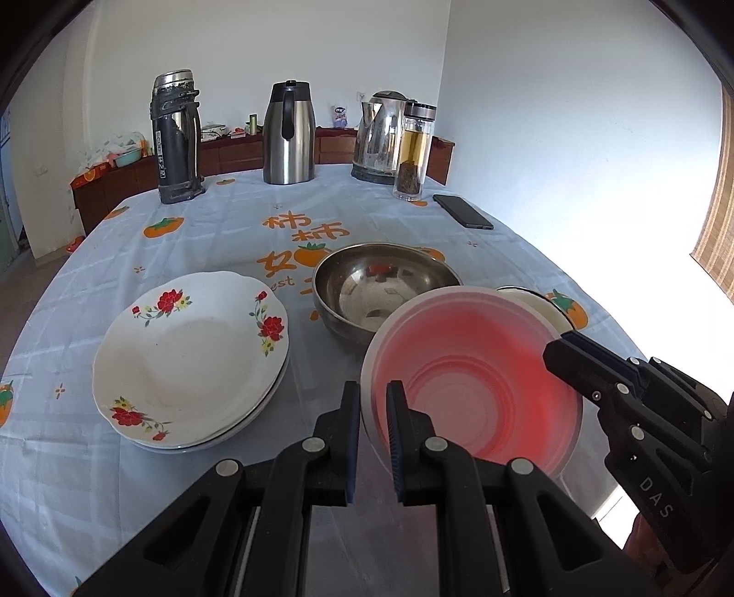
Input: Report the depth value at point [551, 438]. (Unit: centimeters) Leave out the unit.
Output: 11.7
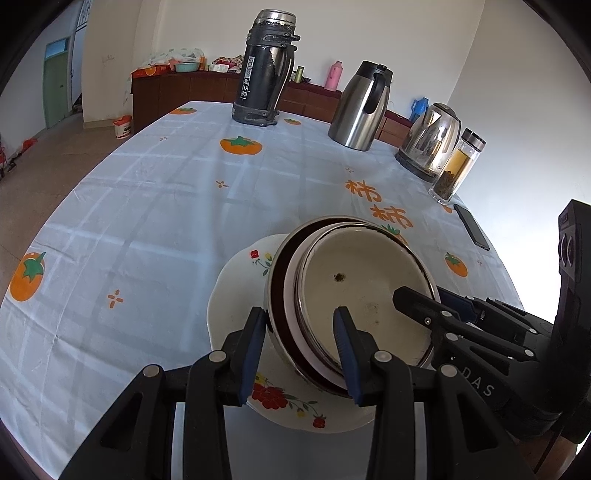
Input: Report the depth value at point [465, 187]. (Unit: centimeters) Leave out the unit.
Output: 167.1
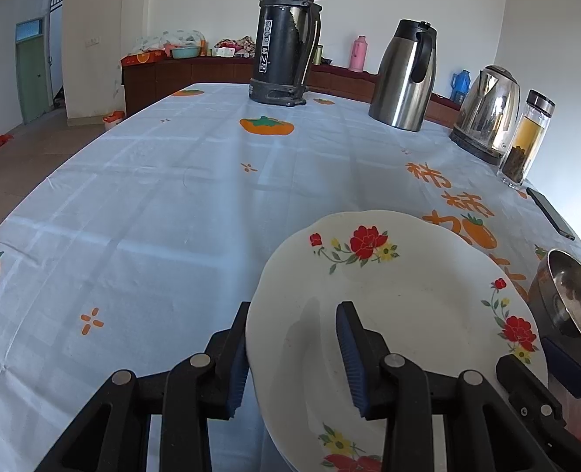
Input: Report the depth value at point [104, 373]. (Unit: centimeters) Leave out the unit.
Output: 10.9
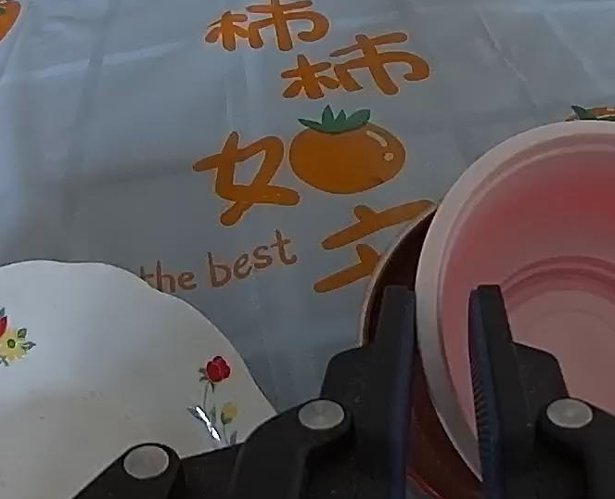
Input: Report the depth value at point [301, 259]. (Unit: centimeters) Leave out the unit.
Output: 24.6
